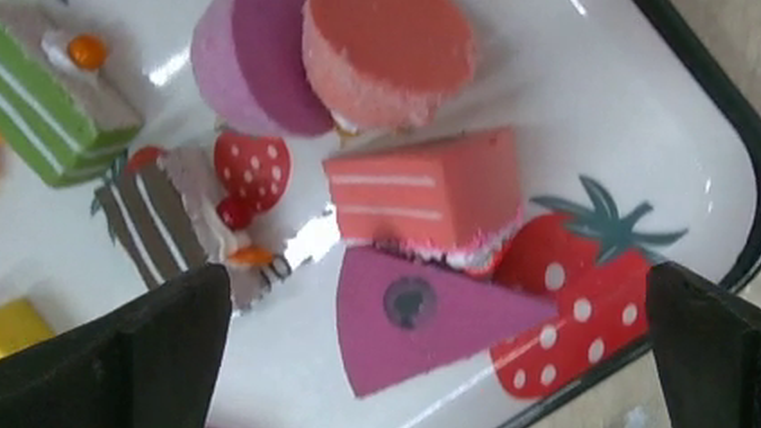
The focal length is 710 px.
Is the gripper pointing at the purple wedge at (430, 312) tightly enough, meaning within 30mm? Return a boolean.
false
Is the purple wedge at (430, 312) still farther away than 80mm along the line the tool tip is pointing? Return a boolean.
false
